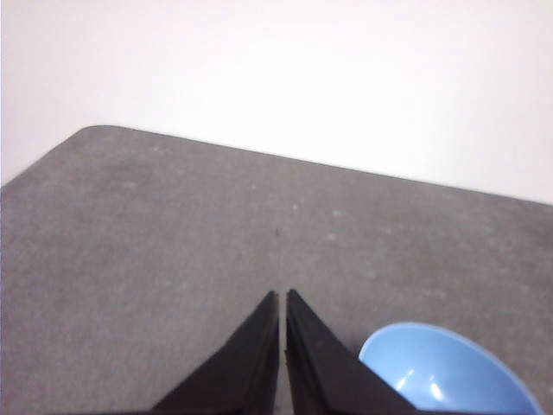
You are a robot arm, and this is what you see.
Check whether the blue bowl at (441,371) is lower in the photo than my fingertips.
yes
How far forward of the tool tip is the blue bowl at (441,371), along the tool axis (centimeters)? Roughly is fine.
16
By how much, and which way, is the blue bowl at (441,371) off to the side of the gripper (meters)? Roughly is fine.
right by 0.13
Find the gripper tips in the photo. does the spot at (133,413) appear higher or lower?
lower
